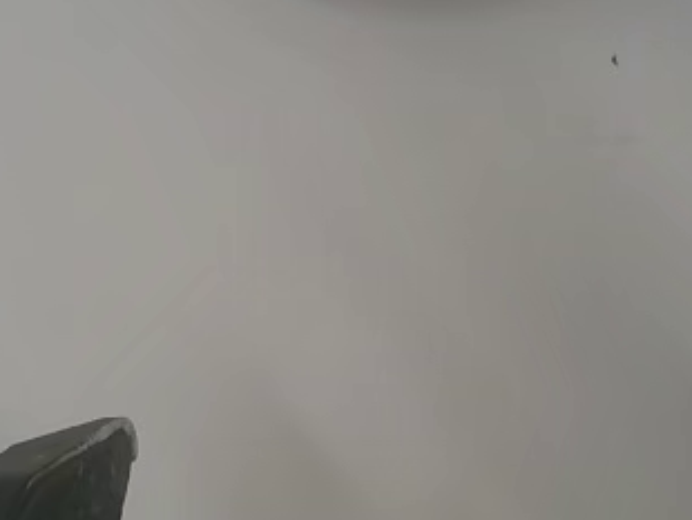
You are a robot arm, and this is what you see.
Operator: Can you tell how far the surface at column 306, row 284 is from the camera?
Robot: approximately 6.7 in
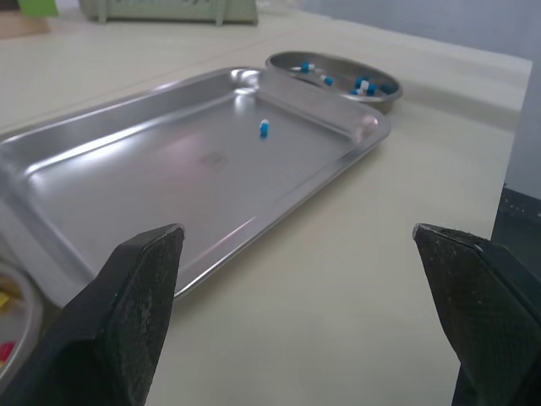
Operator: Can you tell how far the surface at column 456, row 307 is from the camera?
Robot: approximately 3.2 in
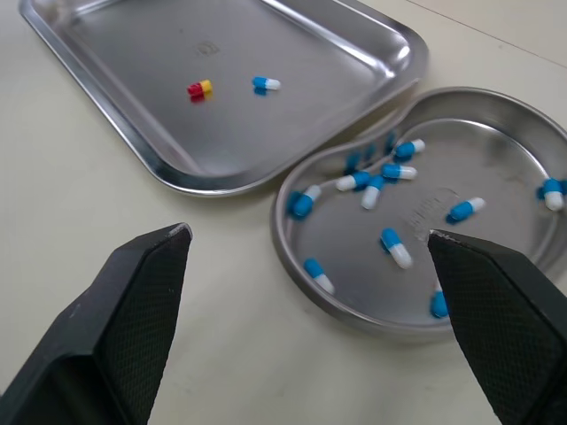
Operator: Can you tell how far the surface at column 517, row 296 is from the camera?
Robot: approximately 2.5 in
